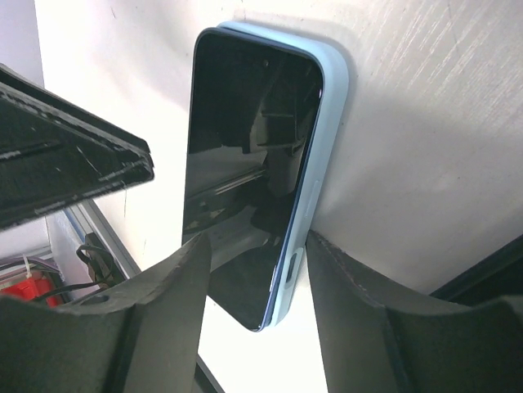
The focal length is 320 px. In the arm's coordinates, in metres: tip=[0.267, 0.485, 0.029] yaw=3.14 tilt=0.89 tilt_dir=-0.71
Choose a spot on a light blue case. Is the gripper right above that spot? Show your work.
Light blue case: at (331, 61)
Spot straight below the gripper: (261, 237)
Error right in the picture ≈ 0.032 m
Error up in the picture ≈ 0.074 m
Picture right, in the arm's axes = (cos(yaw), sin(yaw)) = (cos(3.14), sin(3.14)) = (-1.000, 0.002)
Picture up, in the arm's axes = (-sin(yaw), cos(yaw)) = (-0.002, -1.000)
Move = error right · picture right + error up · picture up = 0.032 · (-1.000, 0.002) + 0.074 · (-0.002, -1.000) = (-0.032, -0.074) m
Goal = tip + move = (0.267, 0.485) + (-0.032, -0.074) = (0.235, 0.411) m
Length of the move = √((-0.032)² + (-0.074)²) = 0.081 m
Lined up (within 0.02 m)? 0.081 ≥ 0.02, so no
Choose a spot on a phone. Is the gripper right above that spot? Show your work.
Phone: at (270, 93)
Spot straight below the gripper: (261, 237)
Error right in the picture ≈ 0.008 m
Error up in the picture ≈ 0.064 m
Picture right, in the arm's axes = (cos(yaw), sin(yaw)) = (cos(3.14), sin(3.14)) = (-1.000, 0.002)
Picture up, in the arm's axes = (-sin(yaw), cos(yaw)) = (-0.002, -1.000)
Move = error right · picture right + error up · picture up = 0.008 · (-1.000, 0.002) + 0.064 · (-0.002, -1.000) = (-0.008, -0.064) m
Goal = tip + move = (0.267, 0.485) + (-0.008, -0.064) = (0.259, 0.421) m
Length of the move = √((-0.008)² + (-0.064)²) = 0.064 m
Lined up (within 0.02 m)? 0.064 ≥ 0.02, so no
